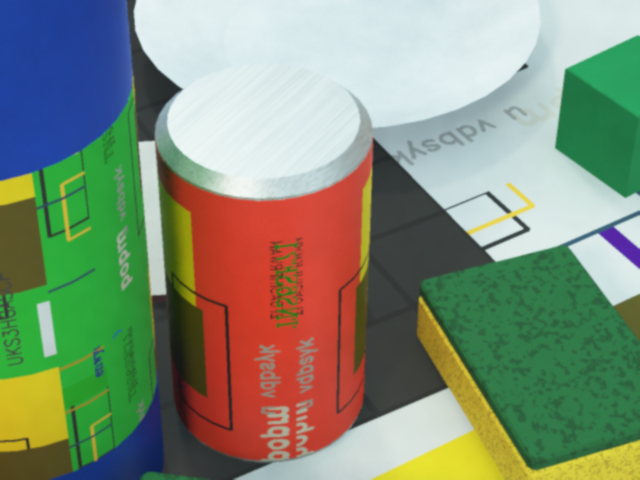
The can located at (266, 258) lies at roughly 0.48 m from the camera.
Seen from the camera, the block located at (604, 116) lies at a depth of 0.64 m.
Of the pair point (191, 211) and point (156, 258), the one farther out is point (156, 258).
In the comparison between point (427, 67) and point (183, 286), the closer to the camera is point (183, 286).
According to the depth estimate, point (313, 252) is 0.48 m from the camera.
